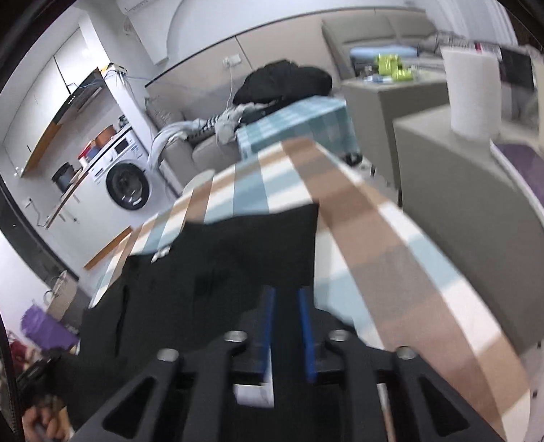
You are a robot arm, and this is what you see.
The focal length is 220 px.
- cloth (x, y): [376, 250]
- the point at [184, 309] z-depth (centimetres): 24.1
- front-most of the point at [331, 266], the point at [136, 244]: point at [331, 266]
